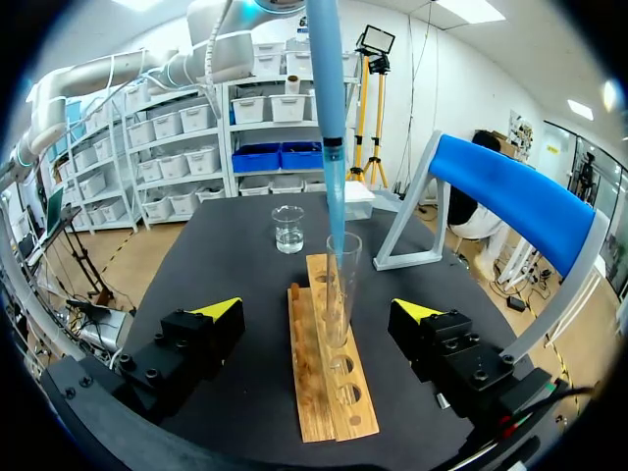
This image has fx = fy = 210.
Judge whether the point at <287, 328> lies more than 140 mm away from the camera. Yes.
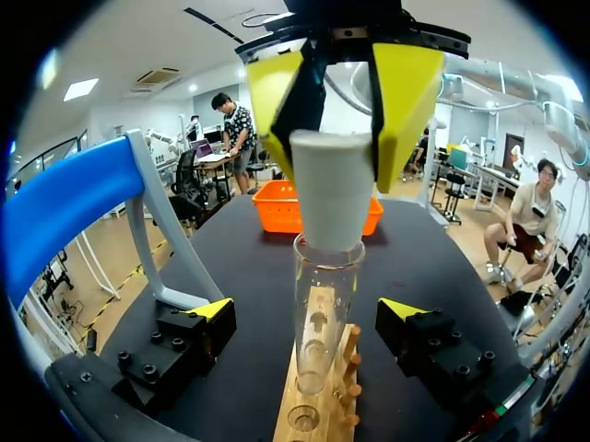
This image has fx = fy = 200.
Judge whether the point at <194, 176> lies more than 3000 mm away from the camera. No.
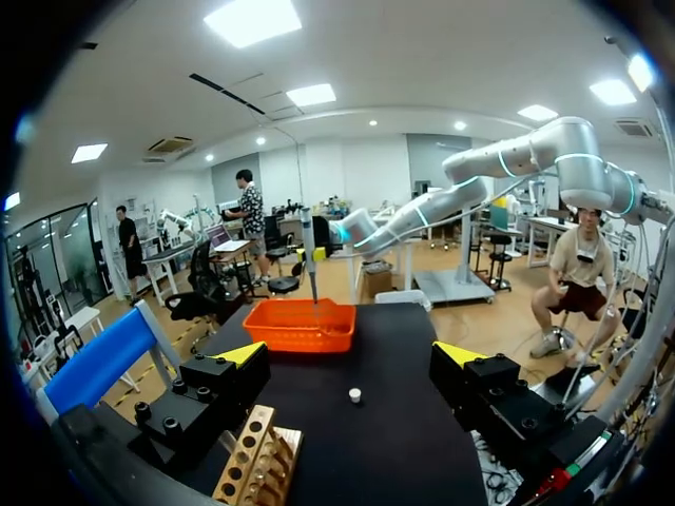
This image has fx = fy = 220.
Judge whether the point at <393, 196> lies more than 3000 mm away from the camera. Yes.
